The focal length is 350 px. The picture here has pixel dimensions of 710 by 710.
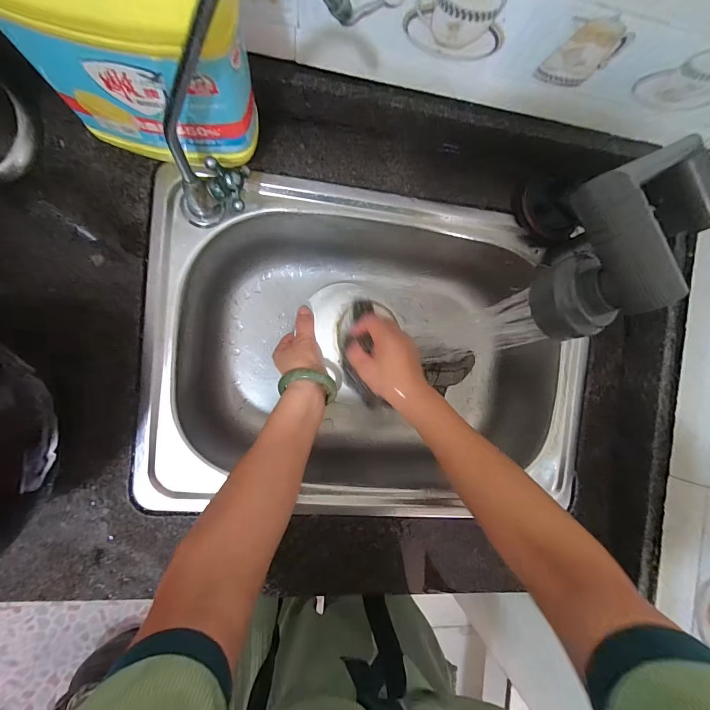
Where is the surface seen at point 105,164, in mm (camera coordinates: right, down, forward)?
(-246, -187, 351)

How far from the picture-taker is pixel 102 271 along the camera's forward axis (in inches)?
13.69

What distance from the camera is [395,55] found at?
31.0cm

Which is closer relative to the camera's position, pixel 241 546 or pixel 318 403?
pixel 241 546

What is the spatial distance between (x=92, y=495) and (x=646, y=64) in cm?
63.3

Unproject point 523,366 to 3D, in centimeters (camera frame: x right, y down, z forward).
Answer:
(25.3, 1.9, 53.6)

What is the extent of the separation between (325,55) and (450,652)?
4.909 ft

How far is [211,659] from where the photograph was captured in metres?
0.22

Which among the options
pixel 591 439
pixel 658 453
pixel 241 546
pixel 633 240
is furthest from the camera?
pixel 591 439

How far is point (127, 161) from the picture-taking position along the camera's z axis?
35.3 cm

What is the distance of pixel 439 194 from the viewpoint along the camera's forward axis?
413mm

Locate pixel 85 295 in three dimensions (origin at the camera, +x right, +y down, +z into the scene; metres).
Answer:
(-0.258, -0.056, 0.334)

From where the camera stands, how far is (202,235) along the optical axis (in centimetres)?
38.1

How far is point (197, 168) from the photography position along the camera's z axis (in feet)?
1.07

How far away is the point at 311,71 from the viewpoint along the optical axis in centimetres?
33.1

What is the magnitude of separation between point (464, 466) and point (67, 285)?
423mm

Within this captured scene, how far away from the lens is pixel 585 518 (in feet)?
1.46

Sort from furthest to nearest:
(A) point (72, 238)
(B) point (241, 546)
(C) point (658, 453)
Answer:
(C) point (658, 453) > (A) point (72, 238) > (B) point (241, 546)

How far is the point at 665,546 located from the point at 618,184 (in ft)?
1.41

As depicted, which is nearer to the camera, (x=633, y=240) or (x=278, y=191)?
(x=633, y=240)

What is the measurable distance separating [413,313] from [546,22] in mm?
344

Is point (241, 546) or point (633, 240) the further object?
point (241, 546)
